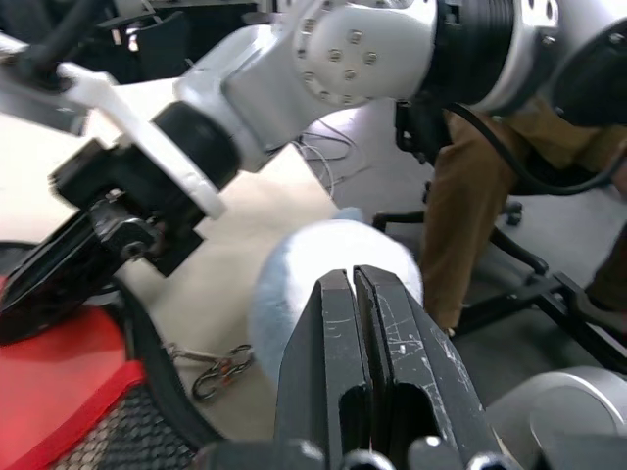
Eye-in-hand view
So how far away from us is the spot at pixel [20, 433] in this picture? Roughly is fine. 15 centimeters
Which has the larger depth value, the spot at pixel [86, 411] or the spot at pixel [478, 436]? the spot at pixel [86, 411]
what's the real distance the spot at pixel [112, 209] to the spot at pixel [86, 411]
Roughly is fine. 8 centimeters
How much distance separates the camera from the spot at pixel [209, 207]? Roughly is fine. 17 centimeters
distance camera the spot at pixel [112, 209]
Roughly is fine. 14 centimeters
